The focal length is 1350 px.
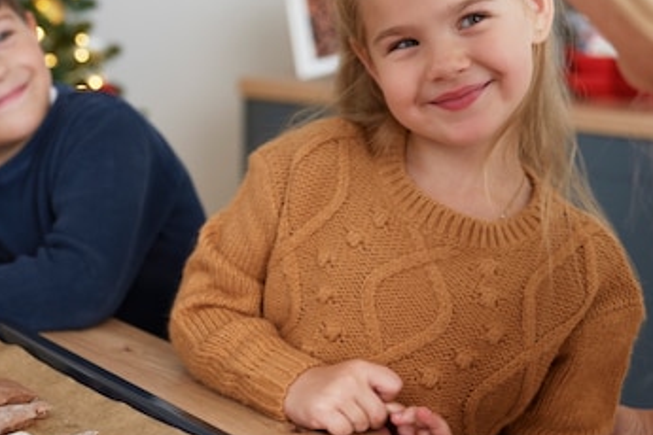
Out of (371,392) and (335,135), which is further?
(335,135)

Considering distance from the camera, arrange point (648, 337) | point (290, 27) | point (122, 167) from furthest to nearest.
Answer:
point (290, 27) → point (648, 337) → point (122, 167)

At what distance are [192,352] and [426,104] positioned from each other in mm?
342

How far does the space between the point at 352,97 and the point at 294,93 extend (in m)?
2.13

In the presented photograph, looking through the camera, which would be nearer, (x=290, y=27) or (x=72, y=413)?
(x=72, y=413)

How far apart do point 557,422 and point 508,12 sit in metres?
0.42

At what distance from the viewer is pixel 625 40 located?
76 cm

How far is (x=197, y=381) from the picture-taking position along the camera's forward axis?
4.26ft

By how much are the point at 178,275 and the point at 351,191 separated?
1.50 feet

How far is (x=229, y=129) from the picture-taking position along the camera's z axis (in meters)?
4.11

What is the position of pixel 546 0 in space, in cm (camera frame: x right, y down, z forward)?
(23, -23, 143)

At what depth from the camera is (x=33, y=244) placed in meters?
1.77

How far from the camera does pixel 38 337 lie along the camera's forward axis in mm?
1373

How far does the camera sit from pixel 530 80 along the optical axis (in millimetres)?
1412

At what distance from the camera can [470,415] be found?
1385 mm

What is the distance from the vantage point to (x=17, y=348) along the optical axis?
4.26ft

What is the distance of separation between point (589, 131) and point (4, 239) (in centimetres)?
158

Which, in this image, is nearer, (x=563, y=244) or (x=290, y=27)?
(x=563, y=244)

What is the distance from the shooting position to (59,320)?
1.48 meters

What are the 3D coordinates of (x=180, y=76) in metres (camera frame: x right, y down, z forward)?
(-0.44, -0.43, 4.11)

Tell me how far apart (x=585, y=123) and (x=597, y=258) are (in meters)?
1.62

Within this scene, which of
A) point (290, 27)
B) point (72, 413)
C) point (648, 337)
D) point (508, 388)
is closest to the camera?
point (72, 413)

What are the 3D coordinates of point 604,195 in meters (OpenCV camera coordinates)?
(0.62, -0.05, 2.99)
